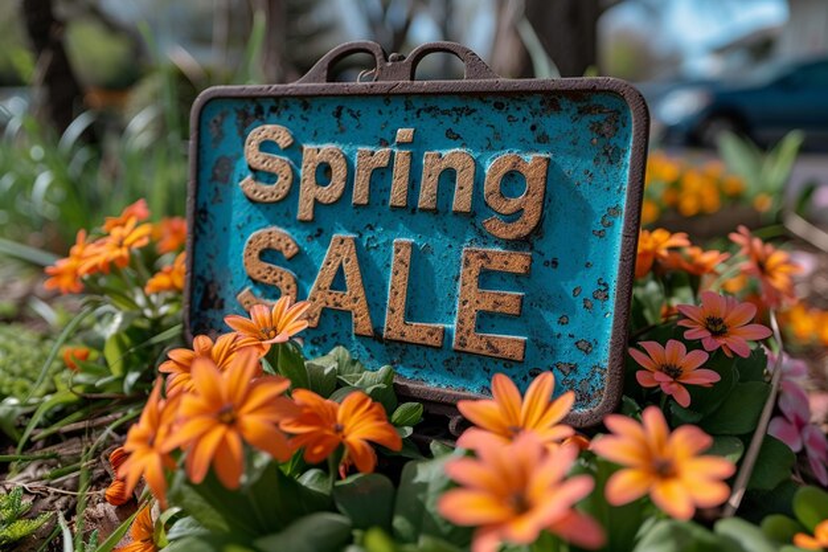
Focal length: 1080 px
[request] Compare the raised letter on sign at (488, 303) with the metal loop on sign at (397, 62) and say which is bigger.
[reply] metal loop on sign
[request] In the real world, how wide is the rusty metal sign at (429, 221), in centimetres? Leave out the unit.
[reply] 23
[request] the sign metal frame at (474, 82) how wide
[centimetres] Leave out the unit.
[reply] 23
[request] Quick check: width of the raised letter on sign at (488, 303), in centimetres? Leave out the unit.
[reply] 3
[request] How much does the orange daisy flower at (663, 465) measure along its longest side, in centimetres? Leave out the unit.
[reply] 5
